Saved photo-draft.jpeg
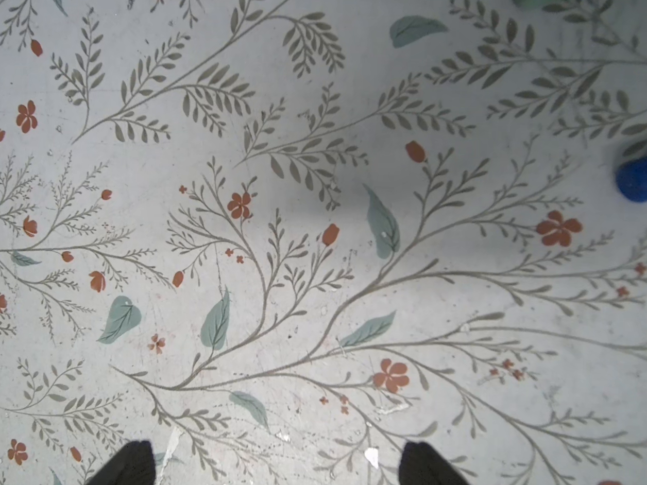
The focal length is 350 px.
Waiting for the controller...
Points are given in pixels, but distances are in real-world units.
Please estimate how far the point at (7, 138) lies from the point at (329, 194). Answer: around 205 millimeters
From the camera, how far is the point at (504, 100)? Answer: around 161 millimeters
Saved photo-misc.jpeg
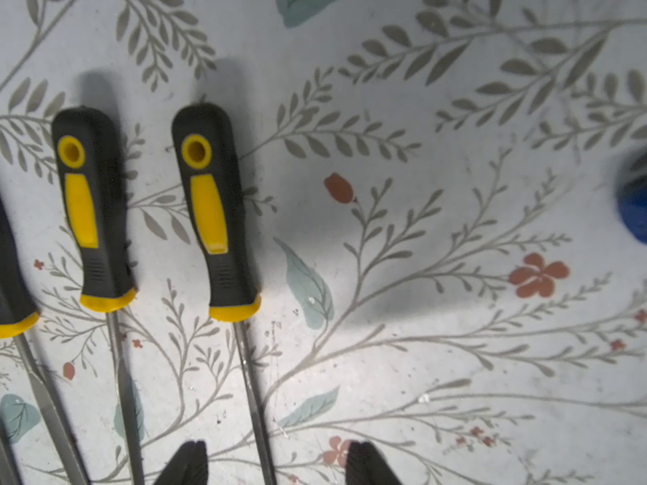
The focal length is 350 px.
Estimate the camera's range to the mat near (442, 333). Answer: around 120 millimeters
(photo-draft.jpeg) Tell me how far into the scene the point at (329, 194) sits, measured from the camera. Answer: around 172 millimeters
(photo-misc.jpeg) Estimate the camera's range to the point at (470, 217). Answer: around 110 millimeters
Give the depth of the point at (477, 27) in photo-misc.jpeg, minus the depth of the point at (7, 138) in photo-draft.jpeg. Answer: -100 millimeters
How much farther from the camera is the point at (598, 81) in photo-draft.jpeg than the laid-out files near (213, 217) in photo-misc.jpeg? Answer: 58 millimeters
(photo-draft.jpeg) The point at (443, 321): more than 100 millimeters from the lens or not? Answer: yes
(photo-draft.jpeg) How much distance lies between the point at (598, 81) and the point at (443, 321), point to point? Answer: around 108 millimeters
